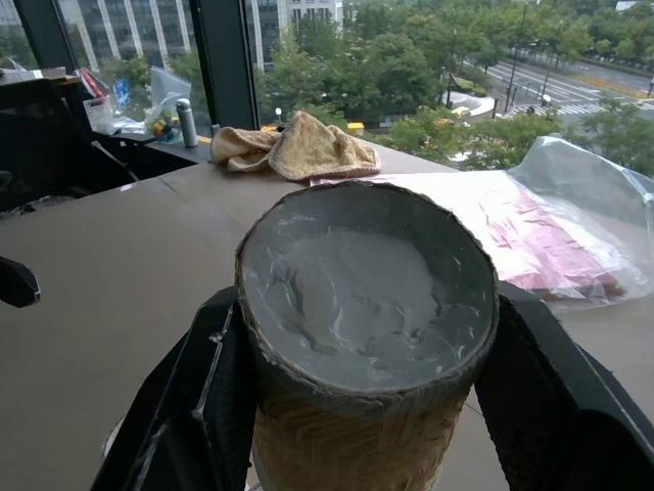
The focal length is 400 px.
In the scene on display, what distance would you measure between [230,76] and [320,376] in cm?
109.9

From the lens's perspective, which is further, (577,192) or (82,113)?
(82,113)

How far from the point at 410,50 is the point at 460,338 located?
112.8 cm

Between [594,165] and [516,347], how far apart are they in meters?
0.441

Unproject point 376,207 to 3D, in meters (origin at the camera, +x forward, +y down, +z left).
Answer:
(0.085, -0.008, -0.012)

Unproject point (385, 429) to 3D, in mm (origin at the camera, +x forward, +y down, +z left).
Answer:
(69, 31, -11)

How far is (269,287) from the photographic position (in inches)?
2.90

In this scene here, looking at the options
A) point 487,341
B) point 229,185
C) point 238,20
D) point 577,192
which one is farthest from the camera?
point 238,20

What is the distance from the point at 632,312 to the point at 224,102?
0.980 meters

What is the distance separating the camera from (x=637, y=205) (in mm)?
372

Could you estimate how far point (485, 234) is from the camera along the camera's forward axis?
393 millimetres

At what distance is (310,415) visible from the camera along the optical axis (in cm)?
6.9

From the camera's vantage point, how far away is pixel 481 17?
3.021 feet

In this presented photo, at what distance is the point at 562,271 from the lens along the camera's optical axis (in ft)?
1.112

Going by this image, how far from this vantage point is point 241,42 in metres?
1.030

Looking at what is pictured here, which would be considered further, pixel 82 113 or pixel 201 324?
pixel 82 113

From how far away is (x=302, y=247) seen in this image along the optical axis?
0.080 metres

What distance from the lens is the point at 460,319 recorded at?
71 mm

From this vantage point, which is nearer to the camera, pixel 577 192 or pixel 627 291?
pixel 627 291

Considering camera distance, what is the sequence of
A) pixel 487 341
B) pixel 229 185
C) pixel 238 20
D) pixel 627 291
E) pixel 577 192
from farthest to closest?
pixel 238 20 → pixel 229 185 → pixel 577 192 → pixel 627 291 → pixel 487 341

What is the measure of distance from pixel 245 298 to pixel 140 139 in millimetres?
1128

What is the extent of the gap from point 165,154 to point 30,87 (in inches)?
13.20

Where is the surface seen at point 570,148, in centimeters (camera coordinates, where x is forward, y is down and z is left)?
(44.6, -11.0, -27.8)
